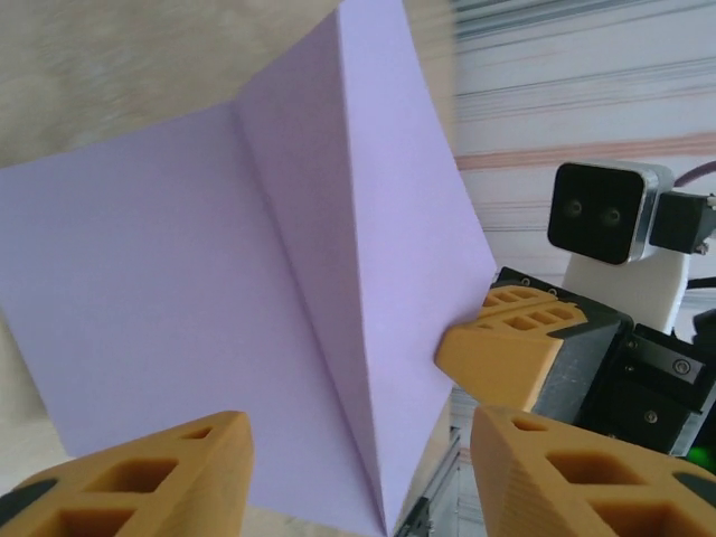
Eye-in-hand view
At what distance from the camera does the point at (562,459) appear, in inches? The depth is 2.8 inches.
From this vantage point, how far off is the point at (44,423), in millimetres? Somewhere near 162 millimetres.
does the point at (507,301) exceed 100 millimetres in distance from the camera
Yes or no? Yes.
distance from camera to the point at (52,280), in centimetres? About 13.7 centimetres.
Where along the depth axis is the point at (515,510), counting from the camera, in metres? It's 0.070 metres away.
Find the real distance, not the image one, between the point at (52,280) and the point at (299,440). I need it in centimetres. It comes to 9.4 centimetres.
